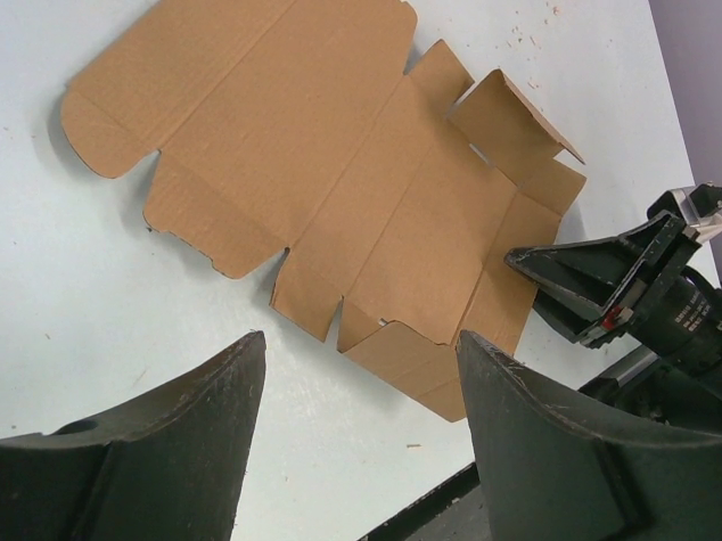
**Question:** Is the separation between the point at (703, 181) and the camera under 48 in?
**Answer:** Yes.

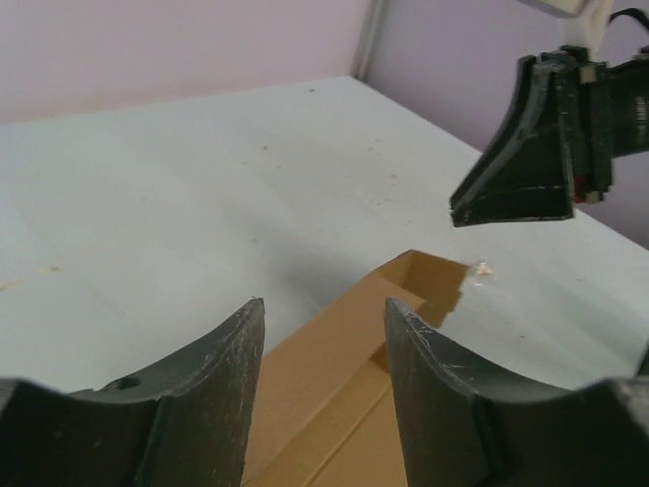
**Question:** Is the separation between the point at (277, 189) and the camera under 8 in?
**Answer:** No.

